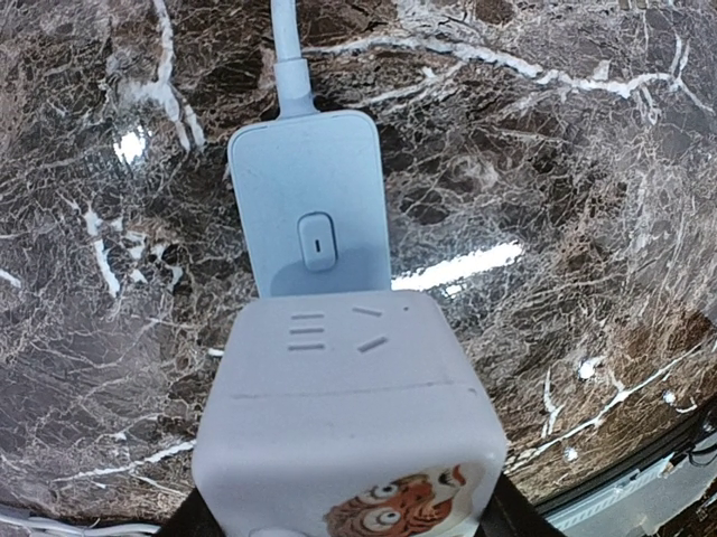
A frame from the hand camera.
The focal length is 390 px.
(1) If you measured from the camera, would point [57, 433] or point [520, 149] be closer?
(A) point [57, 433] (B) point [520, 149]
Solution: B
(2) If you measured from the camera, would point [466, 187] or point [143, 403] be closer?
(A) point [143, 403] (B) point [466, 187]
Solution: B
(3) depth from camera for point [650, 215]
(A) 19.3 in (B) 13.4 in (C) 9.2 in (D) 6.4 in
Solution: D
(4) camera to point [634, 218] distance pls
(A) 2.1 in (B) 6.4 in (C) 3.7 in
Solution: B
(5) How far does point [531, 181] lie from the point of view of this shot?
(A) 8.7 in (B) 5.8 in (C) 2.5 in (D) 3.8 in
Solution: B
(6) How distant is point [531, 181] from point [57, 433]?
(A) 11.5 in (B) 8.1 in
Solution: A
